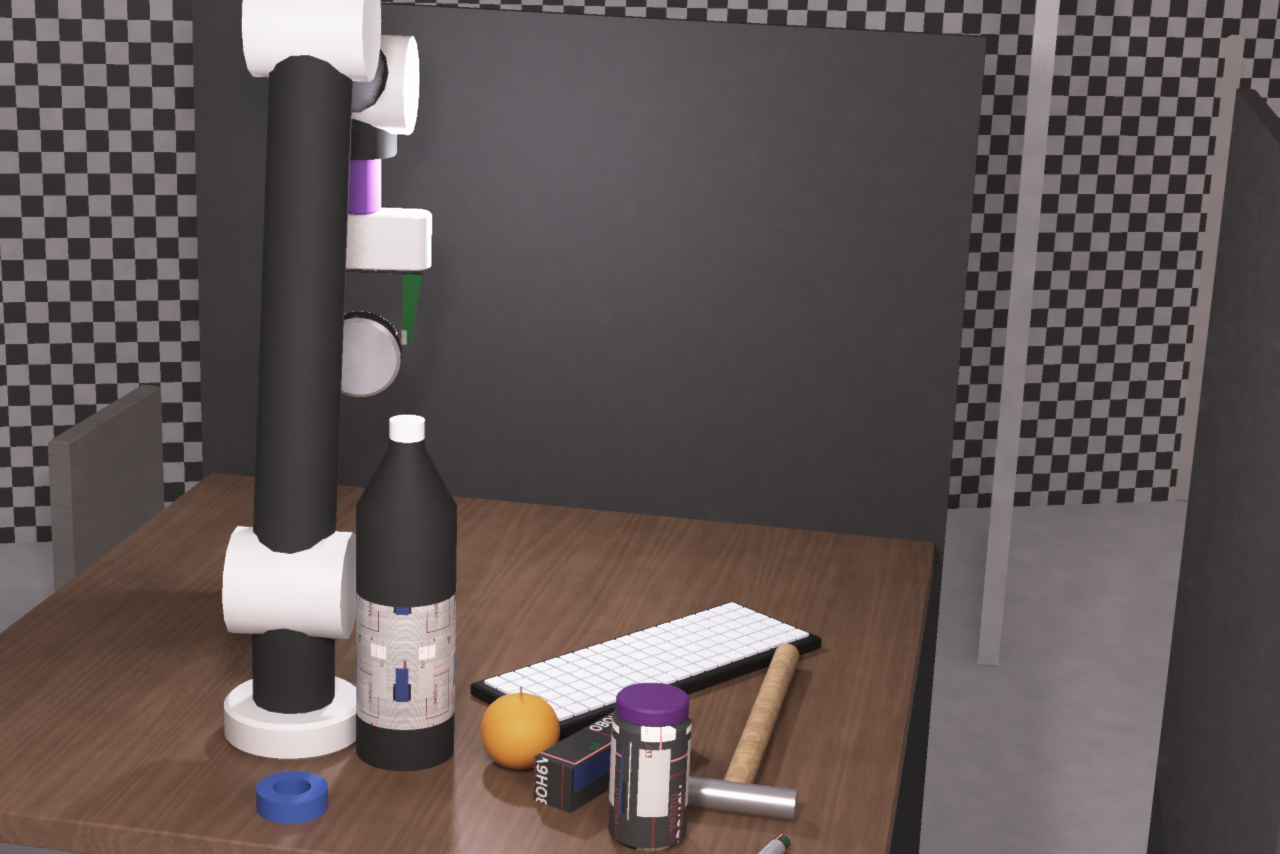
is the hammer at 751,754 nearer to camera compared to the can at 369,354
Yes

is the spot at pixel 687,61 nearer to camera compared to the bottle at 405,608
No

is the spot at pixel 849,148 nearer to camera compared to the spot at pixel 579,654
No

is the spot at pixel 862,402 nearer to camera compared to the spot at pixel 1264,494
No

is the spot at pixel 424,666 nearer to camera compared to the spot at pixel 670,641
Yes

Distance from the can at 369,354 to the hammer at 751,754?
I'd say 60 cm.

